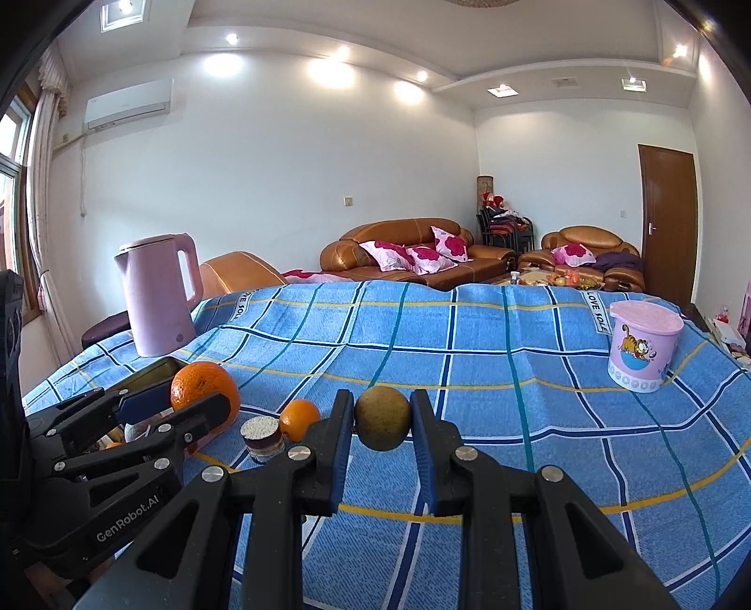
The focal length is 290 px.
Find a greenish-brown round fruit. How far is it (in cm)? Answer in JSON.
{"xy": [381, 409], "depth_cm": 10.8}
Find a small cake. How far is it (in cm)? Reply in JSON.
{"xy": [262, 435], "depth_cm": 20.3}
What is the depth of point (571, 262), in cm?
258.6
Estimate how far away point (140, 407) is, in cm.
12.5
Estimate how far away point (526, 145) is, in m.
3.243
